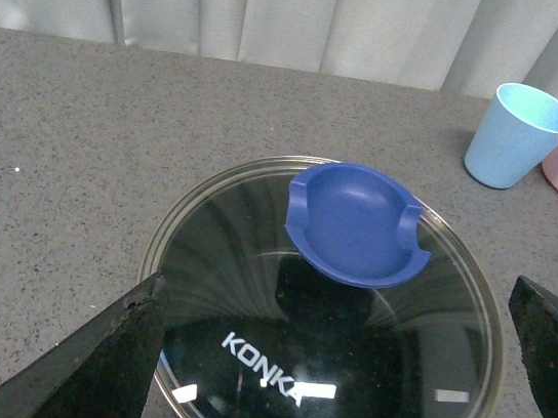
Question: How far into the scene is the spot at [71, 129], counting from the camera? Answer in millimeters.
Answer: The spot at [71, 129] sits about 355 millimetres away.

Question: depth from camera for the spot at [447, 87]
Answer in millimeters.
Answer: Looks like 541 millimetres.

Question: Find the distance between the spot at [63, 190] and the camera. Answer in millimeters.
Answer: About 310 millimetres from the camera.

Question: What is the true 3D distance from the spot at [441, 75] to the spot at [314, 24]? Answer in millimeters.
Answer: approx 184 millimetres

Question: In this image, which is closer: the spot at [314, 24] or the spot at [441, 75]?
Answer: The spot at [314, 24], by the look of it.

